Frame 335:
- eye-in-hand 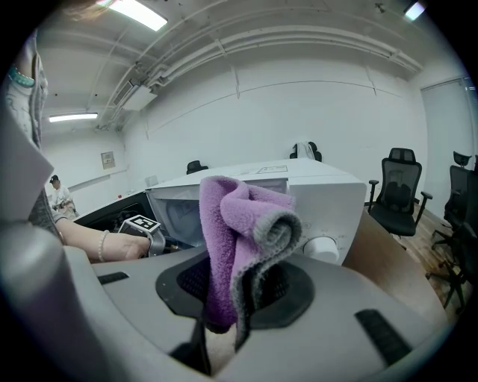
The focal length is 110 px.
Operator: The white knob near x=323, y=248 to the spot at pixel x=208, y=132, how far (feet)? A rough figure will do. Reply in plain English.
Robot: The estimated distance from the spot at pixel x=208, y=132 to the white knob near x=323, y=248 is 7ft.
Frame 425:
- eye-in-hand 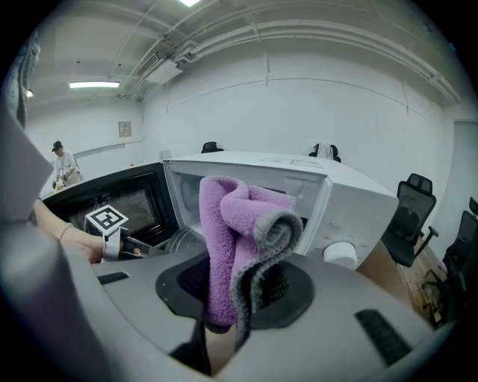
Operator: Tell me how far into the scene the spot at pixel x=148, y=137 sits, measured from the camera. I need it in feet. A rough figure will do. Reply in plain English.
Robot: The spot at pixel x=148, y=137 appears at a camera distance of 10ft.
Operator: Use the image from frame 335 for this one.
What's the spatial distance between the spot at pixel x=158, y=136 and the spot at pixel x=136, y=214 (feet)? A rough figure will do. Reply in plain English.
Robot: The distance of the spot at pixel x=158, y=136 from the spot at pixel x=136, y=214 is about 10ft.
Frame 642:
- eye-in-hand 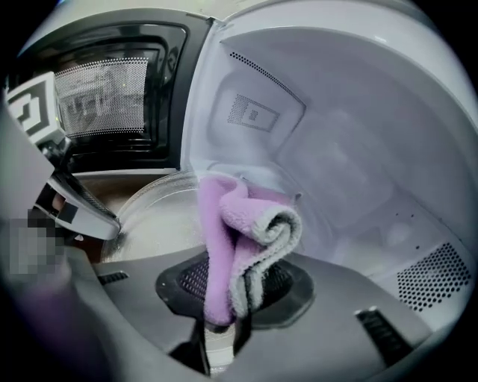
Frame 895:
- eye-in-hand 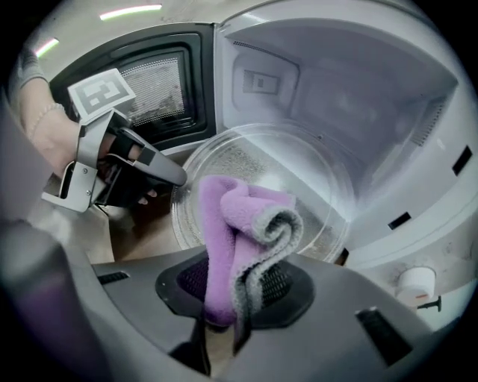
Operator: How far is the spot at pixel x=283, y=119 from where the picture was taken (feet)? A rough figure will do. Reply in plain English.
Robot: The spot at pixel x=283, y=119 sits 1ft from the camera.
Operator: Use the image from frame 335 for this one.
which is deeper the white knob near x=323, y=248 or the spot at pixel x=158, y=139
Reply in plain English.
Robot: Measured from the camera, the farther of the white knob near x=323, y=248 and the spot at pixel x=158, y=139 is the spot at pixel x=158, y=139.
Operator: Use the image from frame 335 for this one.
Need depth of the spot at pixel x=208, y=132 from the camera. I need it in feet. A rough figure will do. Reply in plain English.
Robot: The z-distance from the camera to the spot at pixel x=208, y=132 is 6ft.
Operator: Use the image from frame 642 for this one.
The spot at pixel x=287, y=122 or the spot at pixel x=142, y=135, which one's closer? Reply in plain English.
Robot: Looking at the spot at pixel x=142, y=135 and the spot at pixel x=287, y=122, what sits nearer the lens is the spot at pixel x=142, y=135.
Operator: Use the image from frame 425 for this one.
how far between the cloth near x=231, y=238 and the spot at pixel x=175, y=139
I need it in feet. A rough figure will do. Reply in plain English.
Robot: The segment joining the cloth near x=231, y=238 and the spot at pixel x=175, y=139 has a length of 11ft.
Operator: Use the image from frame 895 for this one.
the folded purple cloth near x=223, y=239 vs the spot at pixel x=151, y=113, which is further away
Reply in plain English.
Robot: Checking the folded purple cloth near x=223, y=239 against the spot at pixel x=151, y=113, the farther from the camera turns out to be the spot at pixel x=151, y=113.
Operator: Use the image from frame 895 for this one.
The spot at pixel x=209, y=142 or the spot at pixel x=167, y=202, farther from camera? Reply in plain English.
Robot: Of the spot at pixel x=209, y=142 and the spot at pixel x=167, y=202, the more distant from the viewpoint is the spot at pixel x=209, y=142.
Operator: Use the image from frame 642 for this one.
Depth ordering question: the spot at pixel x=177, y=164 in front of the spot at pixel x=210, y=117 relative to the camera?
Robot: Nope
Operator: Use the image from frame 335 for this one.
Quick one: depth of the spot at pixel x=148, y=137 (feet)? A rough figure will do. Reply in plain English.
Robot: The distance from the camera to the spot at pixel x=148, y=137 is 8ft.
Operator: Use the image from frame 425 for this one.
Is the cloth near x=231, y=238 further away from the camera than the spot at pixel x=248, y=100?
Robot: Nope
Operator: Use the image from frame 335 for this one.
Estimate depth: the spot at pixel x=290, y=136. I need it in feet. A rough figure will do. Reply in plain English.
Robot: The z-distance from the camera to the spot at pixel x=290, y=136 is 5ft.
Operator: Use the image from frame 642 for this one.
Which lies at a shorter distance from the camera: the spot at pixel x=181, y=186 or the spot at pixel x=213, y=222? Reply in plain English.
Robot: In the comparison between the spot at pixel x=181, y=186 and the spot at pixel x=213, y=222, the closer to the camera is the spot at pixel x=213, y=222.
